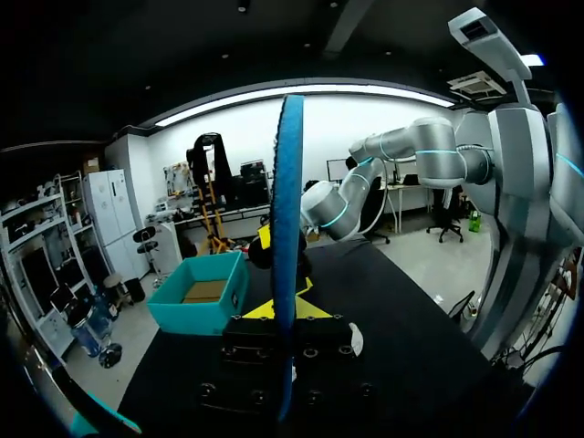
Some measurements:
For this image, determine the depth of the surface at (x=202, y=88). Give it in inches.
Somewhere near 88.6in.

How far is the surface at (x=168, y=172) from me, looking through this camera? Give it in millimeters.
Around 2998mm.

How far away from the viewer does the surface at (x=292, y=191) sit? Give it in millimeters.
That's 61mm.

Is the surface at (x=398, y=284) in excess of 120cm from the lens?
No.

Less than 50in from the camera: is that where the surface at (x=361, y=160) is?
Yes.

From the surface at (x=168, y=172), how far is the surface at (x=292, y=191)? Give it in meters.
3.841m

